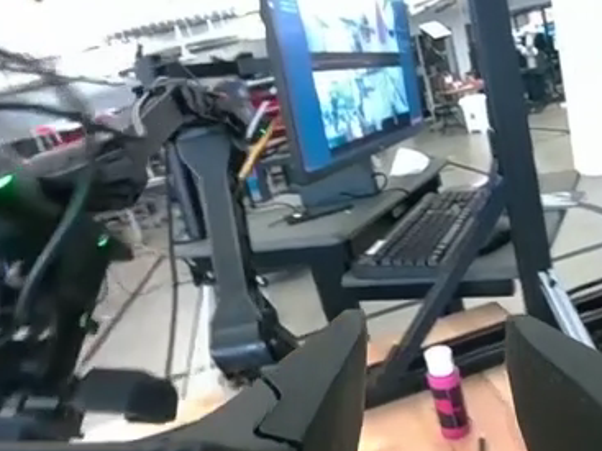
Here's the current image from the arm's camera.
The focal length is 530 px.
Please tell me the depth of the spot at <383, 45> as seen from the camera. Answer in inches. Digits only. 48.0
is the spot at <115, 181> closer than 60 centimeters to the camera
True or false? True
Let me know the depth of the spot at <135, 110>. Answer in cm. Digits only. 54.6
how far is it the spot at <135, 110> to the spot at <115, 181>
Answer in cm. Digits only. 14.9
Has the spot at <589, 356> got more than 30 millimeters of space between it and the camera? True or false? True
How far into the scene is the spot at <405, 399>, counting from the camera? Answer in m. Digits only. 0.641
